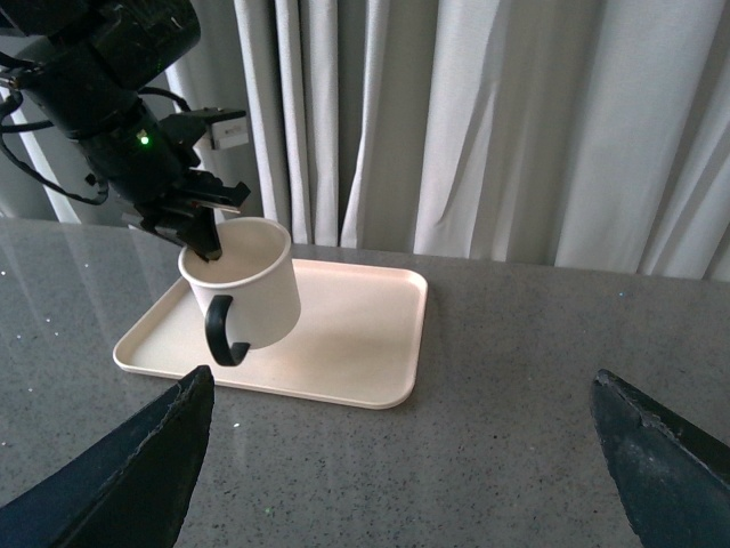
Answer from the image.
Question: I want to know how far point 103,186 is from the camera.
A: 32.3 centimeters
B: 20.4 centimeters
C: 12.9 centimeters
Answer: A

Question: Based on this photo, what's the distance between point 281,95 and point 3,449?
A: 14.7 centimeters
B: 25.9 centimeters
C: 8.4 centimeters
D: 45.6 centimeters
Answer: D

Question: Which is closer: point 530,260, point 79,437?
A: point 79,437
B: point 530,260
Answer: A

